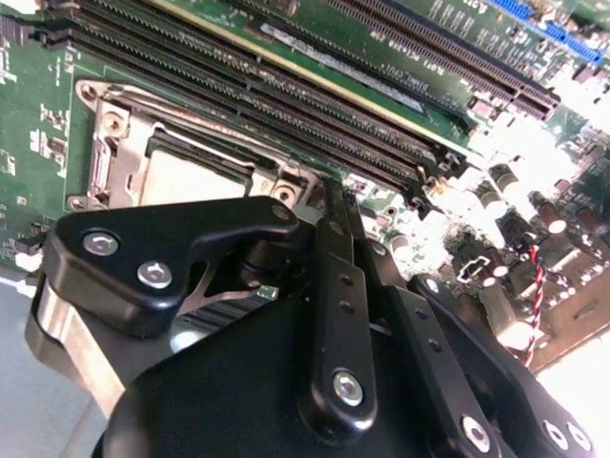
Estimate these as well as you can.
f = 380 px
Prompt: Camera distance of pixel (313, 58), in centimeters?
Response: It's roughly 10.6 cm from the lens.

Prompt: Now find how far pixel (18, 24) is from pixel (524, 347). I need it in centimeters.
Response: Looks like 22.0 cm.

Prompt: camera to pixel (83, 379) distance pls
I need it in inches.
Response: 2.8 in or so.

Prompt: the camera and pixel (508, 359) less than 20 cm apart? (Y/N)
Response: Y

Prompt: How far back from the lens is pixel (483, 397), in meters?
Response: It's roughly 0.092 m from the lens.

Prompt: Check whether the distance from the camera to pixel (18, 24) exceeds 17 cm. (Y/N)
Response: N

